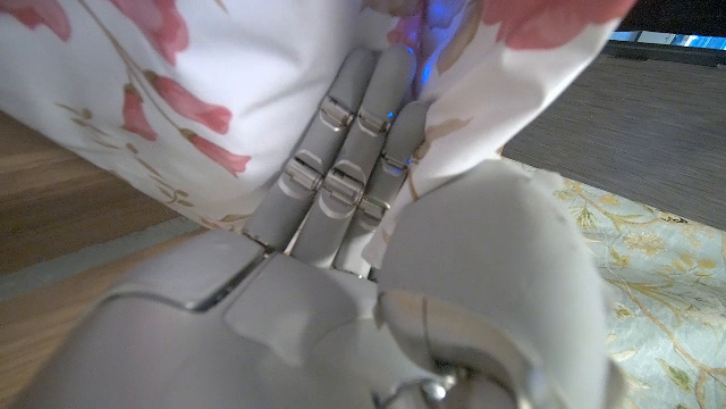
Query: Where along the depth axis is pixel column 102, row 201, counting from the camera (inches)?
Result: 7.5
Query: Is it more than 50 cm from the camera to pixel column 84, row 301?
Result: no
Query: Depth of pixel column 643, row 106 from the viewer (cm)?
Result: 129.8
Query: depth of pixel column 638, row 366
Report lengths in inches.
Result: 14.5
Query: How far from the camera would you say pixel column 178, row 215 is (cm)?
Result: 22.9
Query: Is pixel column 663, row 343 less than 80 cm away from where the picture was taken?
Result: yes
